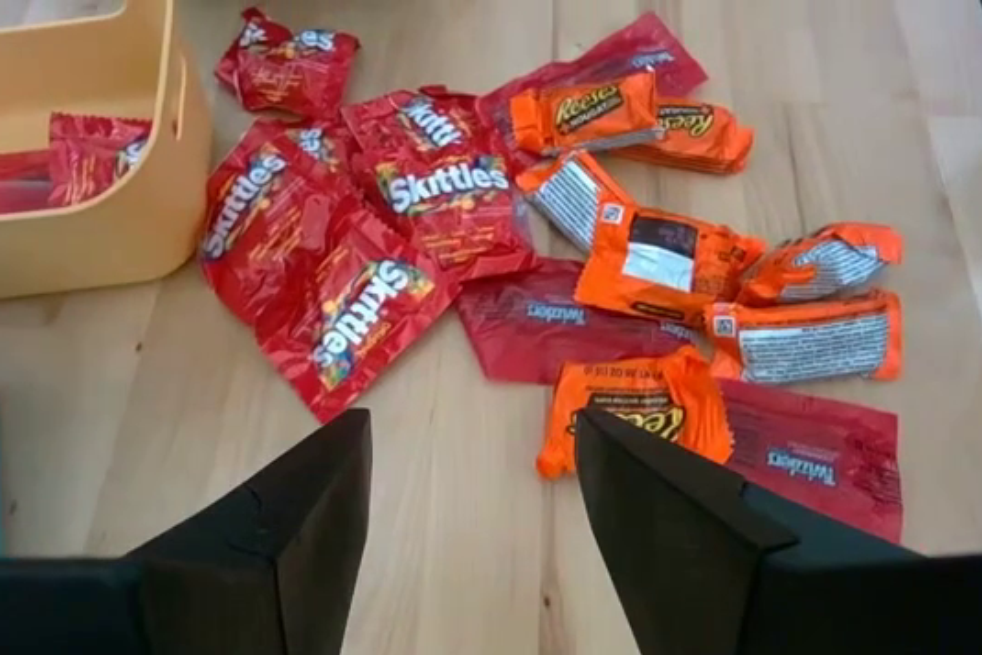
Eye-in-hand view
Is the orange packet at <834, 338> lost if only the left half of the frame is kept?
yes
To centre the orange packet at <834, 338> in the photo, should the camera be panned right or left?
right
